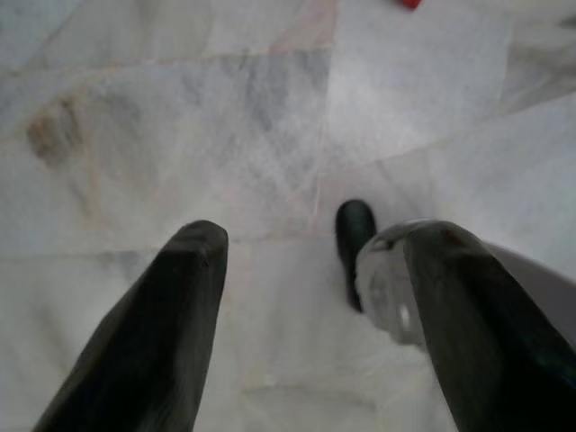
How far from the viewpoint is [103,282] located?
2.095ft

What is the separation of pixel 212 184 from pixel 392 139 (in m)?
0.313

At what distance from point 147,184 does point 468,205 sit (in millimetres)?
551

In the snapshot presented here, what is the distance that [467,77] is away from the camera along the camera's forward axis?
589 mm

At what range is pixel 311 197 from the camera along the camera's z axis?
2.002 feet

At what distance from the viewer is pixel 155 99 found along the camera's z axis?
0.625 m

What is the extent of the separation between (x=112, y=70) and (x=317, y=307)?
1.781 feet

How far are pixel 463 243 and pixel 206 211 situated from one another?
568 millimetres

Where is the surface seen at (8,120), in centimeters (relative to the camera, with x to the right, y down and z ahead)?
(-49.9, -16.4, 63.9)

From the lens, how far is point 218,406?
2.093 ft

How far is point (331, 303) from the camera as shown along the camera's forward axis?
24.38 inches

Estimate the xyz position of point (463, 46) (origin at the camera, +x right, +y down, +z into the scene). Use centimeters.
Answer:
(28.2, -27.1, 58.7)

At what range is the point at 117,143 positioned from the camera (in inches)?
24.90

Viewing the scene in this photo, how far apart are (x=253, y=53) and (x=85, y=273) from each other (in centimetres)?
48.5

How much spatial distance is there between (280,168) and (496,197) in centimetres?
36.4

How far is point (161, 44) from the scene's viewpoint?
2.033 ft

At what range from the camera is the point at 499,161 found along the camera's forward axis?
596 millimetres

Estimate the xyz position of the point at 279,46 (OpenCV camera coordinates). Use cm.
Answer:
(-1.8, -27.9, 60.6)
